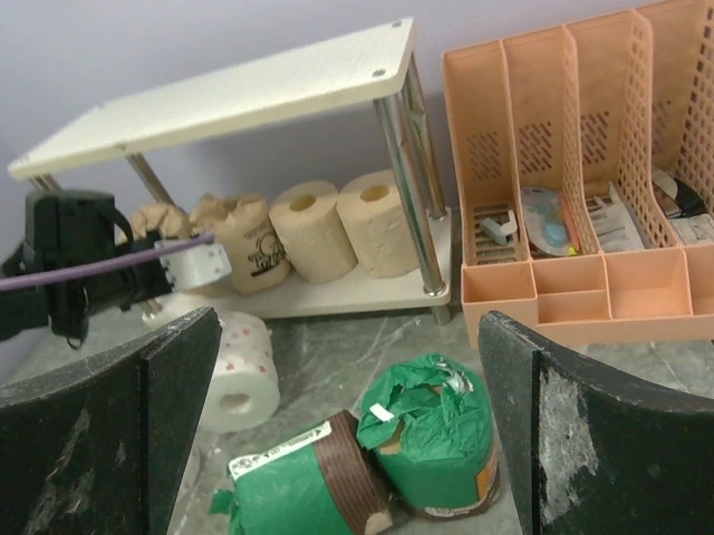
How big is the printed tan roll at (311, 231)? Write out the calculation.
Physical size ~ 15.0 cm
Edges: (298, 185), (326, 282)
Size in the image = sqrt((326 - 298)**2 + (282 - 185)**2) = 101 px
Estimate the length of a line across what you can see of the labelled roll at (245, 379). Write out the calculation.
Physical size ~ 14.7 cm
Edges: (235, 431), (257, 319)
Size in the image = sqrt((257 - 235)**2 + (431 - 319)**2) = 114 px
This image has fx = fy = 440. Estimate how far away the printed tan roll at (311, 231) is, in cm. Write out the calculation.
Depth = focal length * physical size / size in the image = 440 * 15.0 / 101 = 65.3 cm
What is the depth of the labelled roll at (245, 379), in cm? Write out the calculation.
Depth = focal length * physical size / size in the image = 440 * 14.7 / 114 = 56.7 cm
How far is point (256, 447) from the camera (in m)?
0.551
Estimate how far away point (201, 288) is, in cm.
63.3
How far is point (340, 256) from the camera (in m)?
0.627
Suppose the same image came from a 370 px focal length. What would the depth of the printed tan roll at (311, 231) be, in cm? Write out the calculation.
Depth = focal length * physical size / size in the image = 370 * 15.0 / 101 = 55.0 cm
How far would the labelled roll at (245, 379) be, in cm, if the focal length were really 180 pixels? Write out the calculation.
Depth = focal length * physical size / size in the image = 180 * 14.7 / 114 = 23.2 cm
